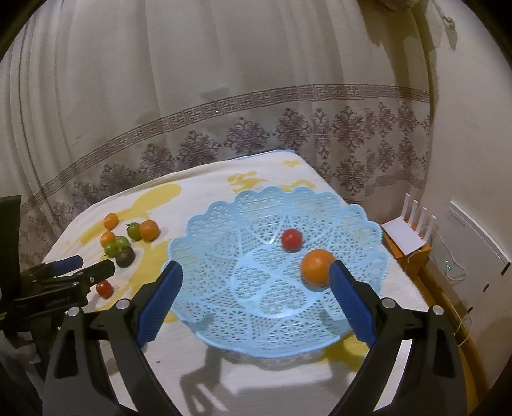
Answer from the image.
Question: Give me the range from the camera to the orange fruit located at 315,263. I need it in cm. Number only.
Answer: 17.7

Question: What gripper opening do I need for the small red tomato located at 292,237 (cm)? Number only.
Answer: 2.6

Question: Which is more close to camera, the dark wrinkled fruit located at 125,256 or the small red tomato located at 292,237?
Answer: small red tomato

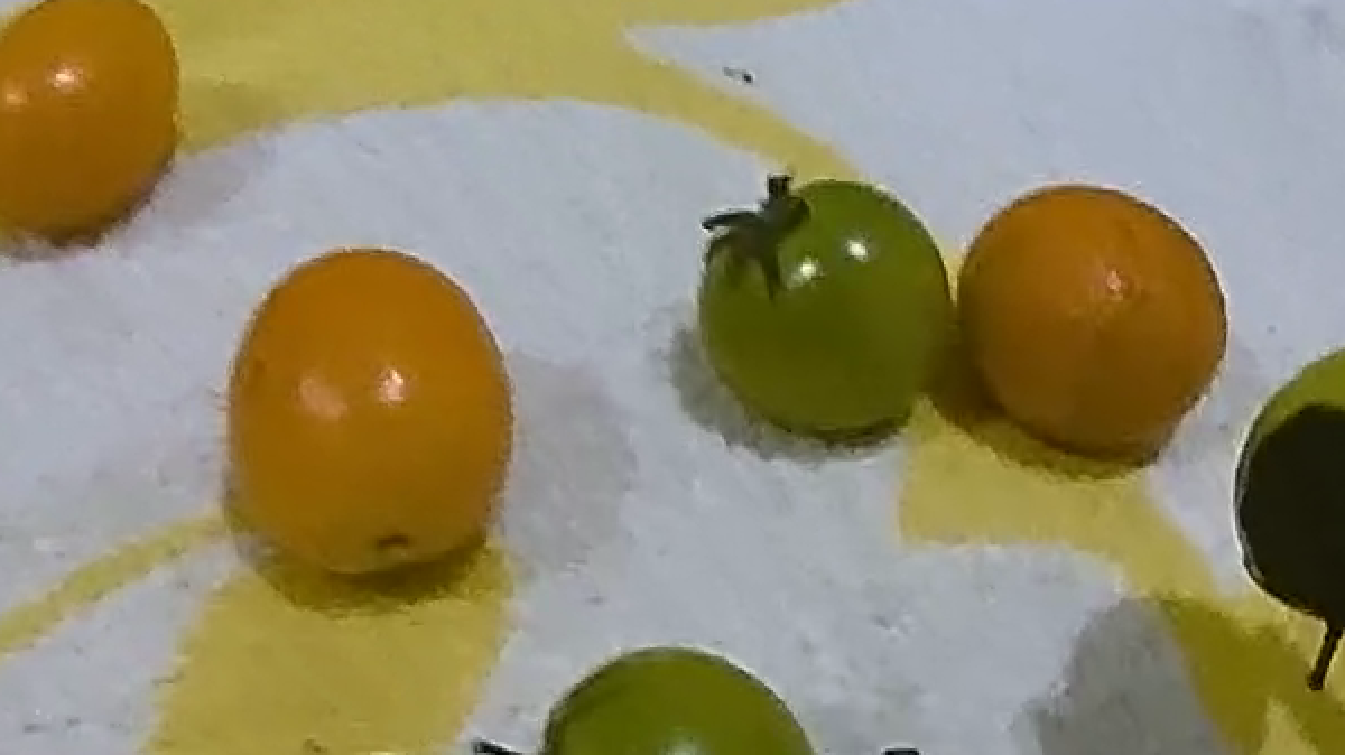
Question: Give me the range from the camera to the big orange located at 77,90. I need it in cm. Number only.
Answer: 19.9

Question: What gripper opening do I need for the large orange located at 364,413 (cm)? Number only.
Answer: 3.4

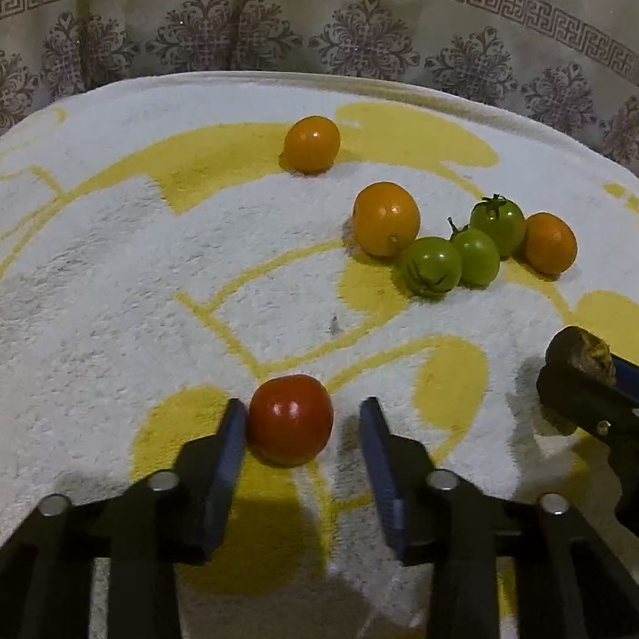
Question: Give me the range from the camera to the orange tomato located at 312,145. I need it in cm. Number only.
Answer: 22.0

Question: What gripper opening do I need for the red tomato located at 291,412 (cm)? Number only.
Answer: 2.7

